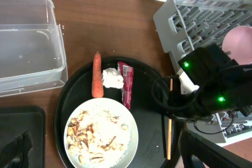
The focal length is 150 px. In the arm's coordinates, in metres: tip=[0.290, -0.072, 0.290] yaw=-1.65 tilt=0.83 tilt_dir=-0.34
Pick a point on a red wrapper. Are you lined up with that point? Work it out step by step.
Red wrapper: pixel (125, 85)
Going straight down, the gripper lands at: (73, 137)
Error right in the picture ≈ 0.136 m
Error up in the picture ≈ 0.142 m
Picture right, in the arm's axes = (cos(yaw), sin(yaw)) = (cos(-1.65), sin(-1.65)) = (-0.079, -0.997)
Picture up, in the arm's axes = (-sin(yaw), cos(yaw)) = (0.997, -0.079)
Move = error right * picture right + error up * picture up = 0.136 * (-0.079, -0.997) + 0.142 * (0.997, -0.079) = (0.131, -0.147) m
Target = tip + move = (0.290, -0.072) + (0.131, -0.147) = (0.421, -0.219) m
Distance to move = sqrt(0.131^2 + (-0.147)^2) = 0.197 m
Lined up (within 0.02 m)? 0.197 >= 0.02, so no
